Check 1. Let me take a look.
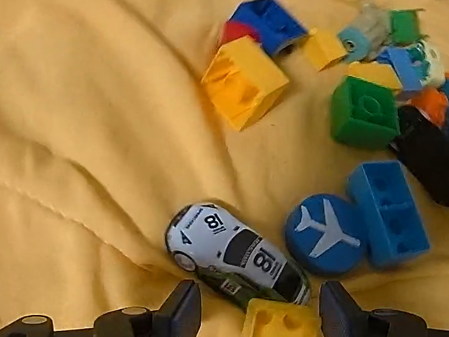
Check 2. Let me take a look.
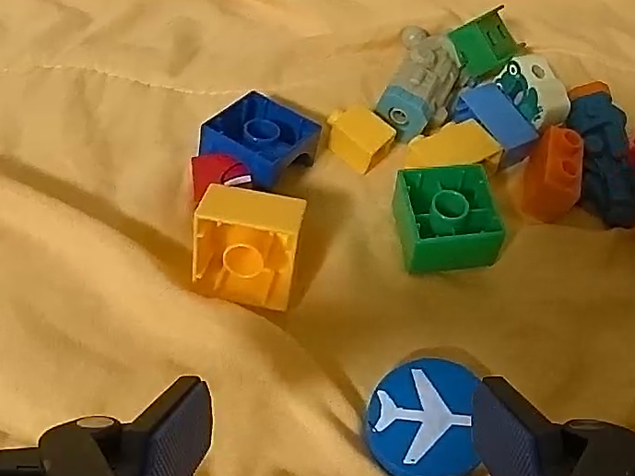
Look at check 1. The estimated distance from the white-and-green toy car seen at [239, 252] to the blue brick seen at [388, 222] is 7.8 centimetres.
